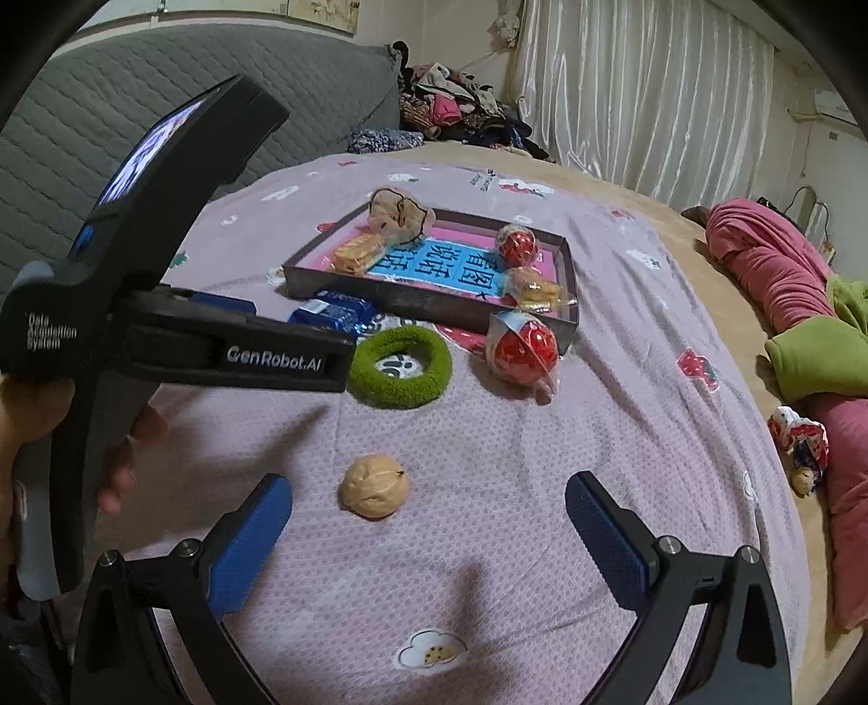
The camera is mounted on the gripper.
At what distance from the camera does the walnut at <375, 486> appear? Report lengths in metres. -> About 0.16 m.
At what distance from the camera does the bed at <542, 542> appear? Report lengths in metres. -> About 0.16 m.
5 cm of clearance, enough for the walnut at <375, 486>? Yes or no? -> yes
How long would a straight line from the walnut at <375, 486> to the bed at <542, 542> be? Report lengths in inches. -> It's about 4 in.
